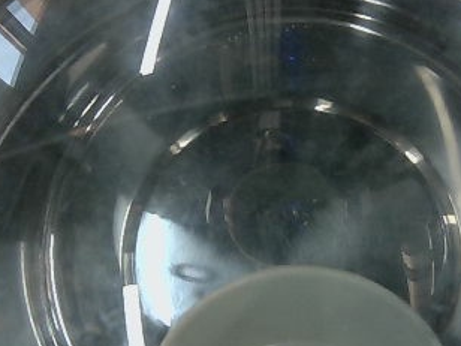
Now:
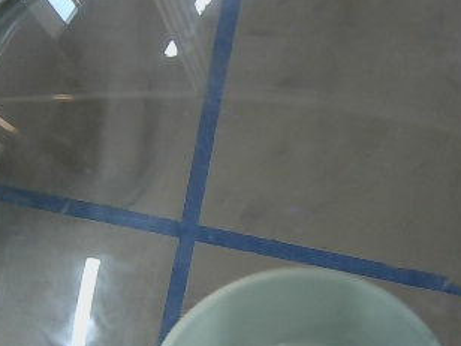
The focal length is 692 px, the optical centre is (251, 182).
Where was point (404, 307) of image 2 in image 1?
moved
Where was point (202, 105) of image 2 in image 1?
out of view
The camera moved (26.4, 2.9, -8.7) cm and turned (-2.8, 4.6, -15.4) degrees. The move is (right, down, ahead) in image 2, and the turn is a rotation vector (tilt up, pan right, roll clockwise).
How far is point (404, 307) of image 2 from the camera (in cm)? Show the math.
In image 1: it moved, so can't triangulate
Estimated depth ≈ 15.5 cm
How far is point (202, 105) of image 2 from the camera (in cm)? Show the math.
In image 1: out of view, so can't triangulate
Estimated depth ≈ 34.8 cm
